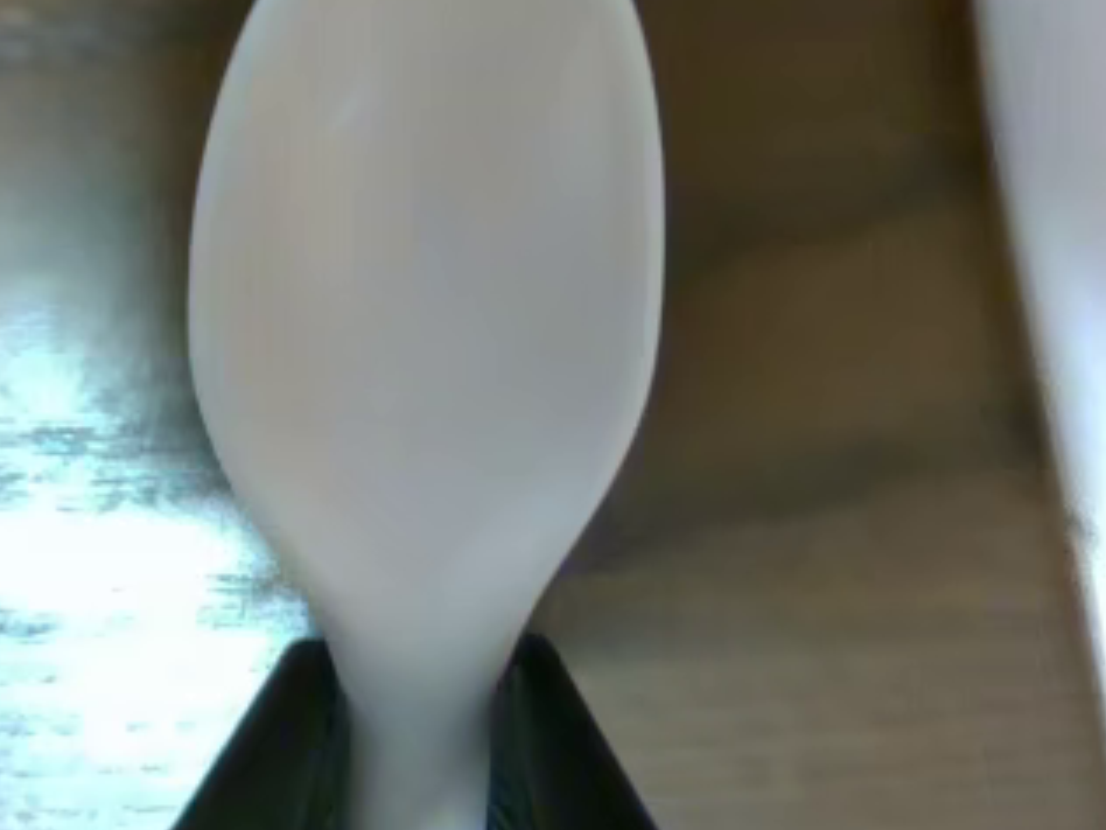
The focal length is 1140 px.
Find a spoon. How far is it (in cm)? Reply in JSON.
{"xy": [425, 281], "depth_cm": 8.4}
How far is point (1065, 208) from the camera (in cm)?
8.5
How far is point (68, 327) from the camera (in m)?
0.09
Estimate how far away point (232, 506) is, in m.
0.10
